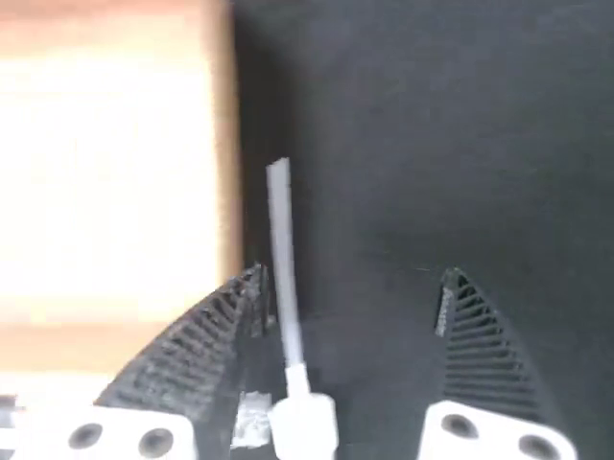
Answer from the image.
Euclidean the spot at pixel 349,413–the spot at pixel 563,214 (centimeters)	12
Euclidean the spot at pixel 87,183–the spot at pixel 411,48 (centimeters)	15
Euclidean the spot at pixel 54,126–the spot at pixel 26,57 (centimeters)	3
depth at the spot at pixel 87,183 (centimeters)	19
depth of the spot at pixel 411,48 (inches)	7
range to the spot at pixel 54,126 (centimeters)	19
